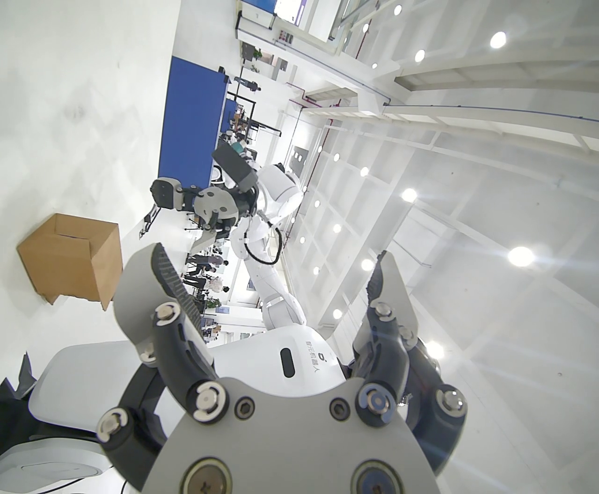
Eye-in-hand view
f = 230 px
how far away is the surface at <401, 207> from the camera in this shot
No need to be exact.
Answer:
5.3 m
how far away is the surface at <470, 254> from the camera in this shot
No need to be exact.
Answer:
3.8 m
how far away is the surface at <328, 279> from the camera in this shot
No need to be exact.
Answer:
7.0 m
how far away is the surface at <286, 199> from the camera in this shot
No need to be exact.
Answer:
0.5 m
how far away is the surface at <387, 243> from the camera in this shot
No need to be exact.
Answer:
5.6 m
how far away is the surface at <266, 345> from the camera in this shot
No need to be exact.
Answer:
0.5 m
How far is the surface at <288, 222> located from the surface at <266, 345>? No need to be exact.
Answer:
8.5 m
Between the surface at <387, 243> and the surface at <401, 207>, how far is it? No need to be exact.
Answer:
0.9 m
